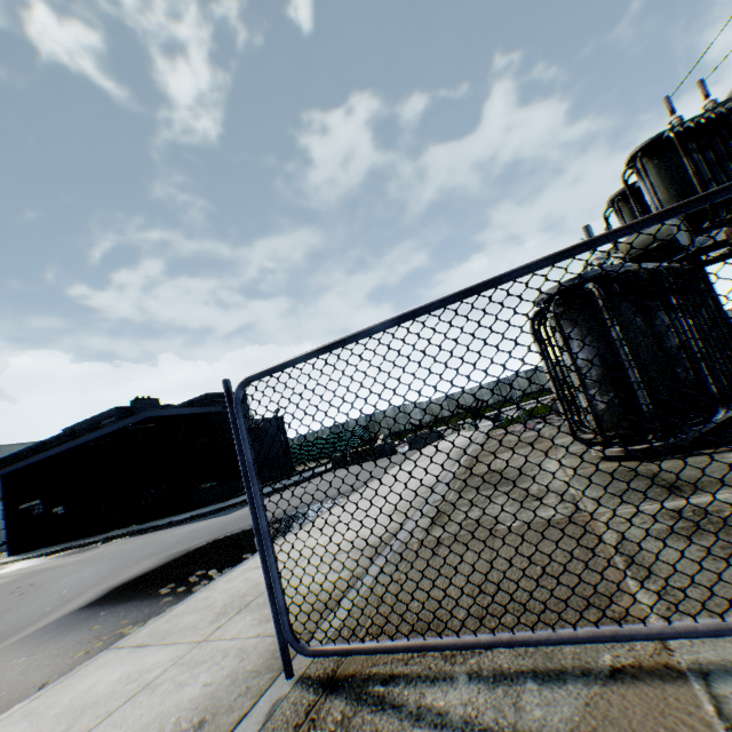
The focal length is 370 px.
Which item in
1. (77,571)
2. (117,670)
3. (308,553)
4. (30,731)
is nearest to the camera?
(30,731)

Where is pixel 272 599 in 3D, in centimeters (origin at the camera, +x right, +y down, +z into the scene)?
(-68, 171, 267)

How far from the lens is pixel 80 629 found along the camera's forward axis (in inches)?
225

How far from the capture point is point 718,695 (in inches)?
62.5

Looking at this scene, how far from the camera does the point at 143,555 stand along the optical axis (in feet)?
36.7

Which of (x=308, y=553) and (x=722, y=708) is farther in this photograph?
(x=308, y=553)

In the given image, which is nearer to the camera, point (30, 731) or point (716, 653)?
point (716, 653)

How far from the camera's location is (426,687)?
2.12m

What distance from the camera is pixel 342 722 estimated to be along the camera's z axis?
205cm

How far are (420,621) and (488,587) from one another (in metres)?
0.66

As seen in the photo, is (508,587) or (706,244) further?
(706,244)

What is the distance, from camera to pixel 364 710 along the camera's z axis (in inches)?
82.0

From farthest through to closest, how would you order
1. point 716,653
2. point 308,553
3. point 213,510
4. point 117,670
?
point 213,510, point 308,553, point 117,670, point 716,653

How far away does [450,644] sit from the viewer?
2.18m

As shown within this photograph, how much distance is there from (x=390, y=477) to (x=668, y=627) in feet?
31.5

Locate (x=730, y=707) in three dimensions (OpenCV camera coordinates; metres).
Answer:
(1.52, 1.42, 1.53)

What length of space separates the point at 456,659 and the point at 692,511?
2682 mm

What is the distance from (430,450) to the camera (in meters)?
16.1

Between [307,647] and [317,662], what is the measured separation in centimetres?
25

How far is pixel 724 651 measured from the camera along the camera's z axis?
1.80m

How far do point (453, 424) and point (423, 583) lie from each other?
21566mm

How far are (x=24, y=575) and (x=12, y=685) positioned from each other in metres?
14.6

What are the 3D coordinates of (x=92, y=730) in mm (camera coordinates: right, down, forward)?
(-1976, 2628, 2641)
